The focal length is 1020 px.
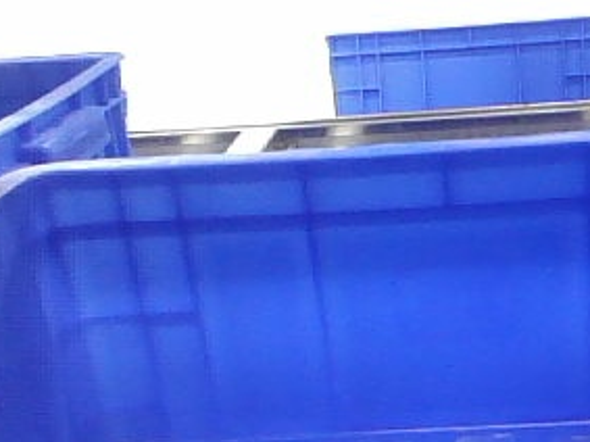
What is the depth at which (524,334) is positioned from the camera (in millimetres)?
516

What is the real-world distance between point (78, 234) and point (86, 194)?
22 millimetres

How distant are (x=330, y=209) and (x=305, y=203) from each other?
0.041 ft

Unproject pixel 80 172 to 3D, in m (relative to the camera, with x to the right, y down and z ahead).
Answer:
(-0.104, -0.023, 0.528)

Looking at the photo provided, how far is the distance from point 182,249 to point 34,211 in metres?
0.071

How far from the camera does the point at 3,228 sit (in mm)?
498

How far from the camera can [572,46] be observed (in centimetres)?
149.4

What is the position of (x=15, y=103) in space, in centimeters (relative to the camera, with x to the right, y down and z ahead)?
(-22.0, -9.2, 87.4)

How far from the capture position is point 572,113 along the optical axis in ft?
3.777

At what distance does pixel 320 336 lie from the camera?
535 mm

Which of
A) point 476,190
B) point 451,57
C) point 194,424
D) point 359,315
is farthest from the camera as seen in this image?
point 451,57

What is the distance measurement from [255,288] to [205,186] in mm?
58

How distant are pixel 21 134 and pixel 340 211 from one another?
0.788 ft

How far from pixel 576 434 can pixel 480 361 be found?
6.4 centimetres

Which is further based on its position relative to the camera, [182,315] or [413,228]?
[182,315]

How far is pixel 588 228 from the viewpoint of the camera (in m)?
0.492

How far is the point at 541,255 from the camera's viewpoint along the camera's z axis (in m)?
0.500

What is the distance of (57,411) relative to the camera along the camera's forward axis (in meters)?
0.530

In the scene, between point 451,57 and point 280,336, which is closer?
point 280,336

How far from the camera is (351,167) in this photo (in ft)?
1.647

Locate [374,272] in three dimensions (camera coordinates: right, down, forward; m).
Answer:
(0.040, 0.026, 0.517)

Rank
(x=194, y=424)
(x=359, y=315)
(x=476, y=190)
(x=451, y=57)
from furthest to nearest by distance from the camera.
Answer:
(x=451, y=57) > (x=194, y=424) > (x=359, y=315) > (x=476, y=190)

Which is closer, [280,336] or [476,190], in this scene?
[476,190]
